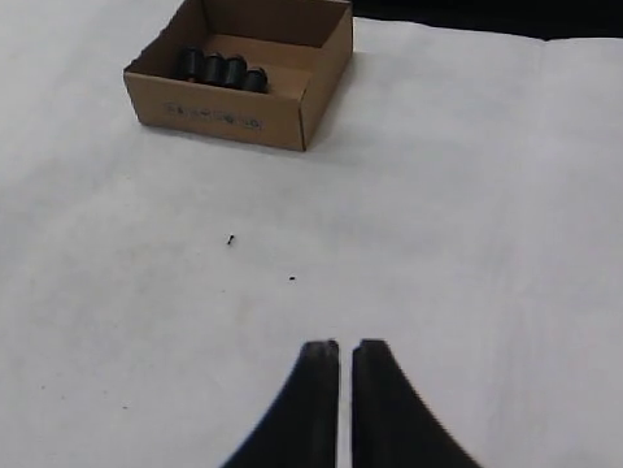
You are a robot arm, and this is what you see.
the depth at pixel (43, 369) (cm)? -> about 39.7 centimeters
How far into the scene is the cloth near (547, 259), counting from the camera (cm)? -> about 42.3 centimeters
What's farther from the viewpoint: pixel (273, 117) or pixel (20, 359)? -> pixel (273, 117)
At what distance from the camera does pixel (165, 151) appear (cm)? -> about 50.8 centimeters
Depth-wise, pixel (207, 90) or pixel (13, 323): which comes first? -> pixel (13, 323)
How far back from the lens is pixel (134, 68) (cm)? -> about 51.5 centimeters
